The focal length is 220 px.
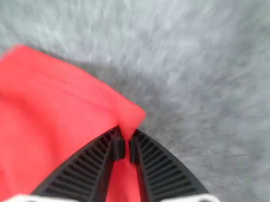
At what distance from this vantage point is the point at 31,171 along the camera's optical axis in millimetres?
142

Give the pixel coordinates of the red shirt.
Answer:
(45, 107)

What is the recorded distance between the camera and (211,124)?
15.8 cm

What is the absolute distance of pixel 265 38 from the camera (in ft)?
0.52

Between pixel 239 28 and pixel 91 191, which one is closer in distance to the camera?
pixel 91 191

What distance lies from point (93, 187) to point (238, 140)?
0.386 feet

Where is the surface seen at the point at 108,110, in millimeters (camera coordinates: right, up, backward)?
(-18, -6, -145)

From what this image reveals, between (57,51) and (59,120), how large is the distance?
47 mm

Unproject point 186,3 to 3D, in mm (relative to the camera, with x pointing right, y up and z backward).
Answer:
(36, 68, -152)

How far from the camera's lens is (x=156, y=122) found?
15.5 cm

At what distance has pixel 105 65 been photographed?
150mm

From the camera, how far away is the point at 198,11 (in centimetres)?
15.3

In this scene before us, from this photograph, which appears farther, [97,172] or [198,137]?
[198,137]

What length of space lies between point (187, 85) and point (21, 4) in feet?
0.41

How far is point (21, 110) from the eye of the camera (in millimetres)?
140

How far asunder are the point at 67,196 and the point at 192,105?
10.5cm

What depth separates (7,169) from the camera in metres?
0.14
